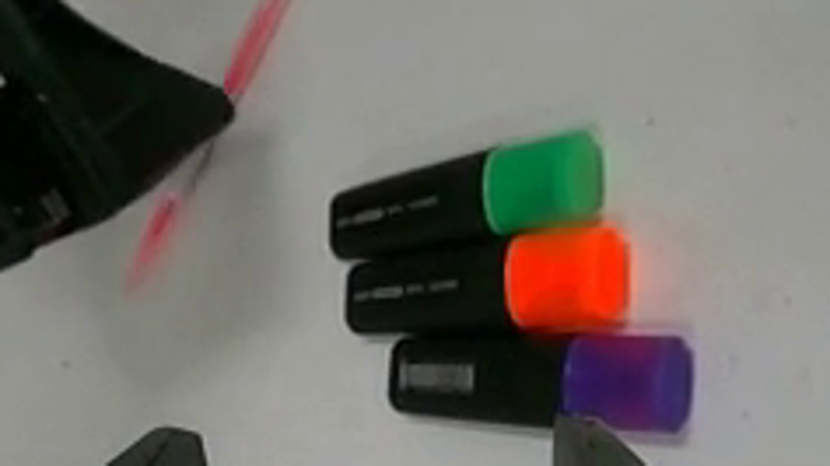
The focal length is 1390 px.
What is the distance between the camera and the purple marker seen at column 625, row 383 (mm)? The purple marker seen at column 625, row 383 lies at roughly 365 mm from the camera.
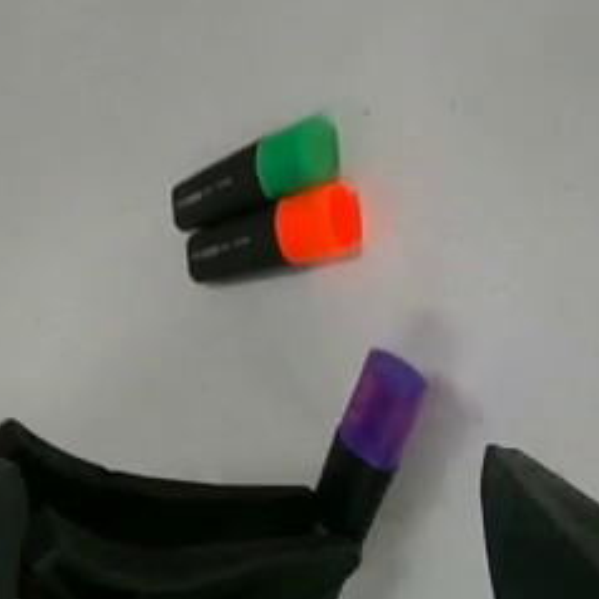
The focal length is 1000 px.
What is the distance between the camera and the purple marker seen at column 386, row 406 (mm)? The purple marker seen at column 386, row 406 lies at roughly 328 mm from the camera.
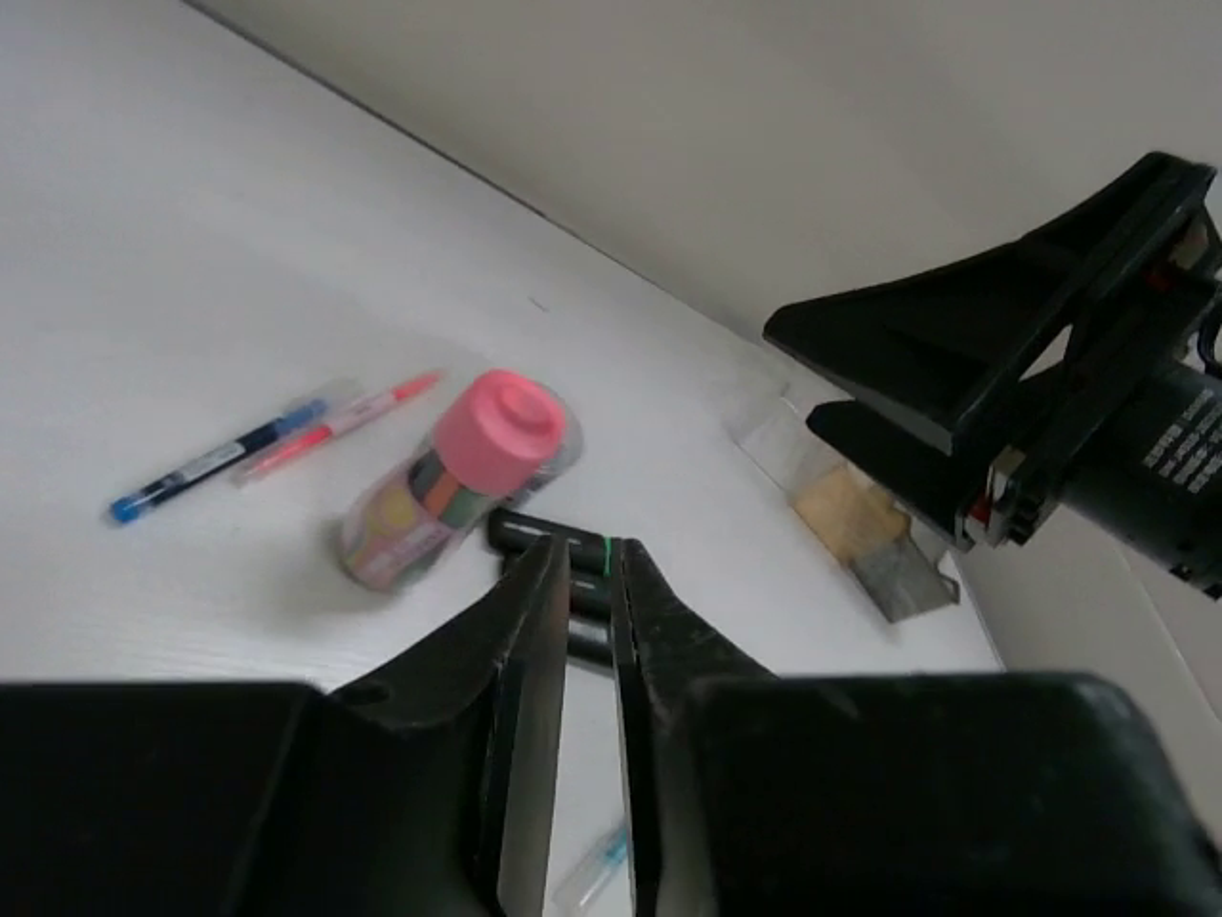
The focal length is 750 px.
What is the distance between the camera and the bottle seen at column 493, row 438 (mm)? The bottle seen at column 493, row 438 lies at roughly 271 mm from the camera.
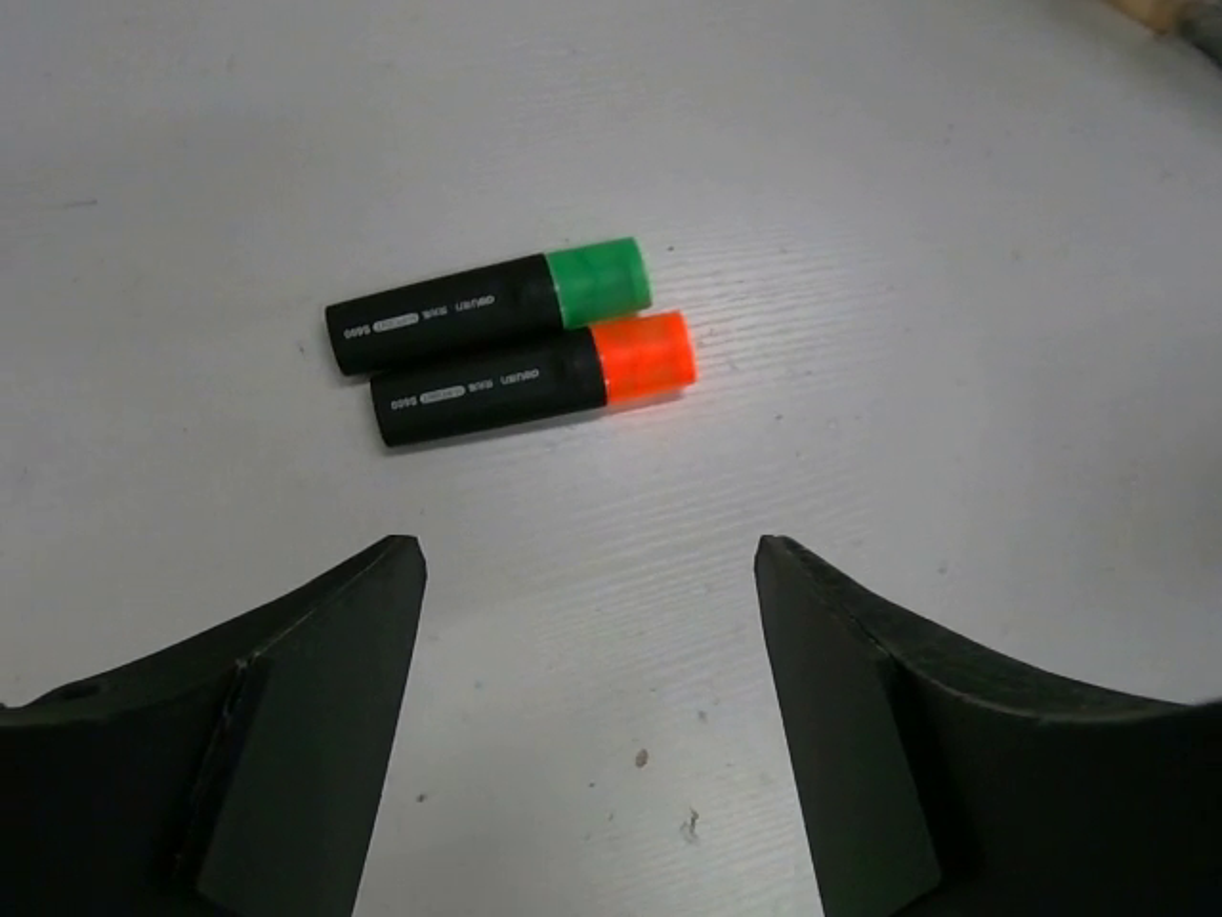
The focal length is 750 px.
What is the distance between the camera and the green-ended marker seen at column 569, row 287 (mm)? The green-ended marker seen at column 569, row 287 lies at roughly 242 mm from the camera.
